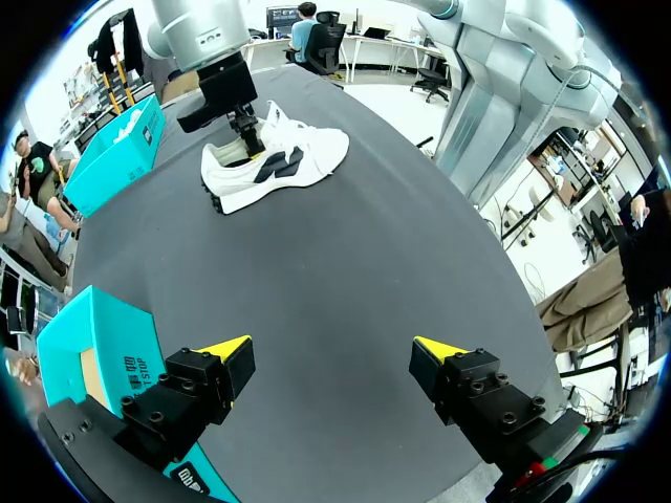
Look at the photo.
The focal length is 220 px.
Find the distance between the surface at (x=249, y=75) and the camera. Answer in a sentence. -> The camera is 7.6 inches from the surface at (x=249, y=75).
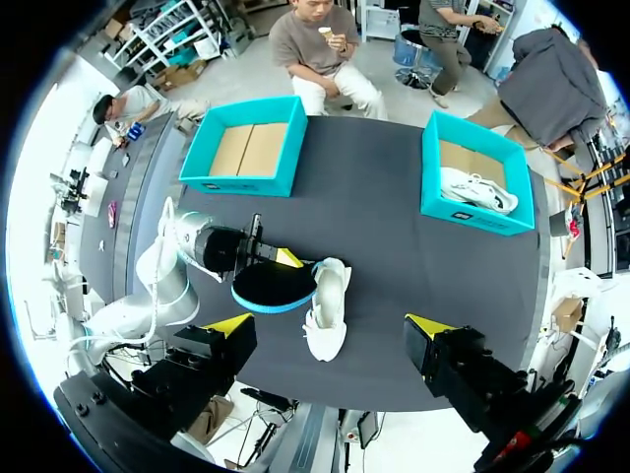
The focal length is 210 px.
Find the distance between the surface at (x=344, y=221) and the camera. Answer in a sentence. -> The camera is 23.4 inches from the surface at (x=344, y=221).
